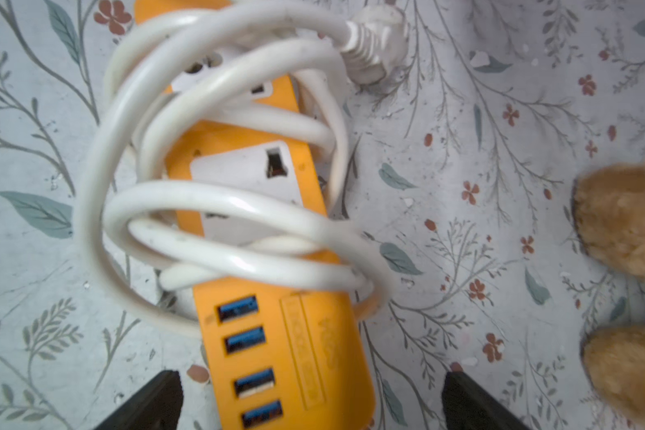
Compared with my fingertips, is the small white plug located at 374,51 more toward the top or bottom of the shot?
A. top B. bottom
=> A. top
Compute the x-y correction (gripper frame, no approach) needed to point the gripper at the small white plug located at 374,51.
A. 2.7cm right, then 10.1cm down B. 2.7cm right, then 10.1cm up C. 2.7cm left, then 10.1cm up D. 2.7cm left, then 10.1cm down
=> B. 2.7cm right, then 10.1cm up
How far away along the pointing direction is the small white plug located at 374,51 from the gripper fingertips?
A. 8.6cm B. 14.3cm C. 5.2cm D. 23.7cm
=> A. 8.6cm
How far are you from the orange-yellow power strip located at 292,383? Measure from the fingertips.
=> 1.1cm.
